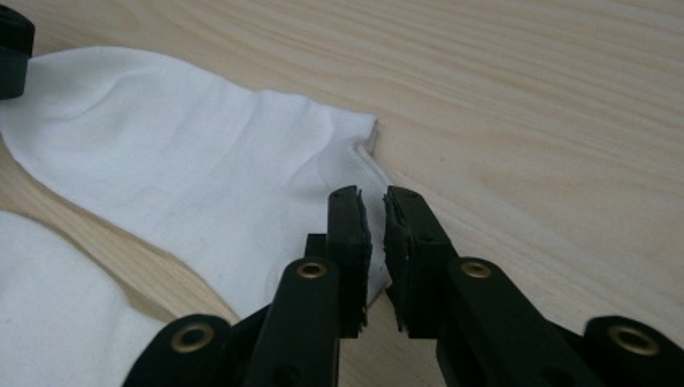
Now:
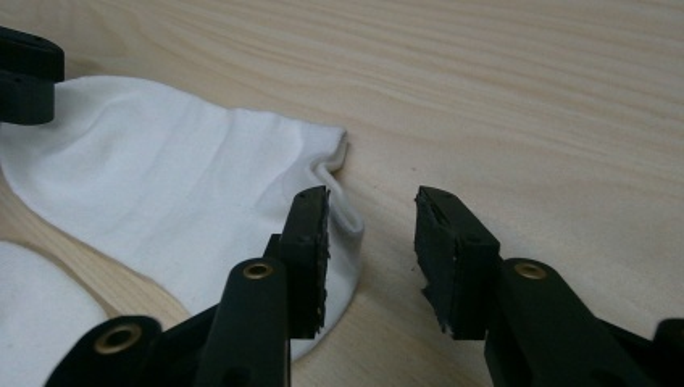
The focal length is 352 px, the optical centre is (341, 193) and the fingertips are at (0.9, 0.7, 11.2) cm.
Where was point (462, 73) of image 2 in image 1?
[485, 74]
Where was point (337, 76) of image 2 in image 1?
[364, 68]
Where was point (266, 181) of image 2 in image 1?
[298, 162]
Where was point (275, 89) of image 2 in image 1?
[300, 75]
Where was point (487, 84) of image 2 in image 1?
[509, 86]
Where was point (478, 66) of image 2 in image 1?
[500, 70]
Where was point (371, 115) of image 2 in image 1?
[399, 106]
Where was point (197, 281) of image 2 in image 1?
[224, 258]
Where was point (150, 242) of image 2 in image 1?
[171, 217]
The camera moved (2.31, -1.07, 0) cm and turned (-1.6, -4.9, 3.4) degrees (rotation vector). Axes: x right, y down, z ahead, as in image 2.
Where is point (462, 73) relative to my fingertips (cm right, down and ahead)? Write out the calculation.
In image 1: (485, 74)
Lens distortion: small
Without the rotation = (485, 74) rotated by (1.6, 4.9, -3.4) degrees = (515, 48)
Parallax in x = 515 - 462 = 53 px
Pixels from centre = 515 - 341 = 174 px
Depth = (focal length * move right - pixels from centre * move ahead) / parallax = (352 * 2.31 - 174 * 0) / 53 = (813.12 - 0) / 53 = 813.12 / 53 = 15.3 cm
Right of the camera = (x - centre x) * depth / focal length = (462 - 341) * 15.3 / 352 = 5.3 cm
Down from the camera = (y - centre y) * depth / focal length = (73 - 193) * 15.3 / 352 = -5.2 cm
From the fingertips = (right, down, depth) - fingertips = (5.3, -5.2, 15.3) - (0.9, 0.7, 11.2) = (4.4, -5.9, 4.1) cm
Between the fingers? no
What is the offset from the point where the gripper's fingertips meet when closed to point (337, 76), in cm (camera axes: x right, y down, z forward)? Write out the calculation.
In image 1: (364, 68)
Lens distortion: small
Without the rotation = (364, 68) rotated by (1.6, 4.9, -3.4) degrees = (387, 54)
Parallax in x = 387 - 337 = 50 px
Pixels from centre = 387 - 341 = 46 px
Depth = (focal length * move right - pixels from centre * move ahead) / parallax = (352 * 2.31 - 46 * 0) / 50 = (813.12 - 0) / 50 = 813.12 / 50 = 16.3 cm
Right of the camera = (x - centre x) * depth / focal length = (337 - 341) * 16.3 / 352 = -0.2 cm
Down from the camera = (y - centre y) * depth / focal length = (76 - 193) * 16.3 / 352 = -5.4 cm
From the fingertips = (right, down, depth) - fingertips = (-0.2, -5.4, 16.3) - (0.9, 0.7, 11.2) = (-1.1, -6.1, 5.1) cm
Between the fingers? no
